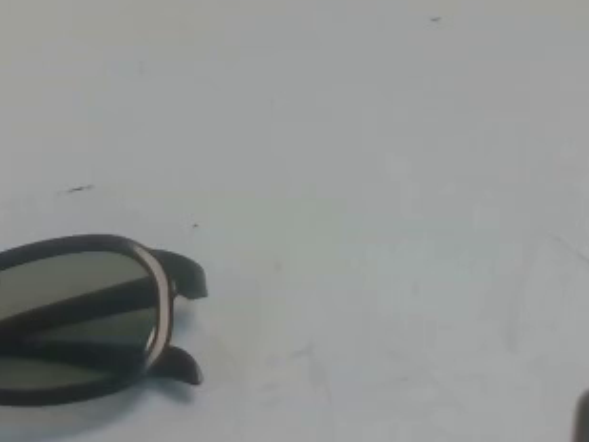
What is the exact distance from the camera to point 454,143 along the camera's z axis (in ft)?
1.268

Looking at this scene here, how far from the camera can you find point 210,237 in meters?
0.367

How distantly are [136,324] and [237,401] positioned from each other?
37 millimetres

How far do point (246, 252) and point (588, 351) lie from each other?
106mm

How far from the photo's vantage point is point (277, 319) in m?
0.339

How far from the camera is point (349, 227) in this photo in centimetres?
36.3

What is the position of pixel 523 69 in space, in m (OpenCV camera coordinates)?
(0.079, -0.052, 0.411)

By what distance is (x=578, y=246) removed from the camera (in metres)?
0.346

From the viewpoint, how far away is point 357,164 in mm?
385

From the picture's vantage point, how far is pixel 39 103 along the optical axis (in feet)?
1.413

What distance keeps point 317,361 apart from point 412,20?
16.7 centimetres

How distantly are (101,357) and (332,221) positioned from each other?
0.088 meters

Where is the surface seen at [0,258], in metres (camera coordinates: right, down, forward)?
(-0.087, 0.011, 0.339)

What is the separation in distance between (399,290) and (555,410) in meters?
0.059

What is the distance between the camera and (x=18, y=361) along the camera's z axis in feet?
1.074

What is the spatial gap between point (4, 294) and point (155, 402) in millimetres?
58

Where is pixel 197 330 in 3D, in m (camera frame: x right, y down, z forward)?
(-0.029, 0.032, 0.340)

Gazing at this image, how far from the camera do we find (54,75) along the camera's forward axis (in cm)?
44.3
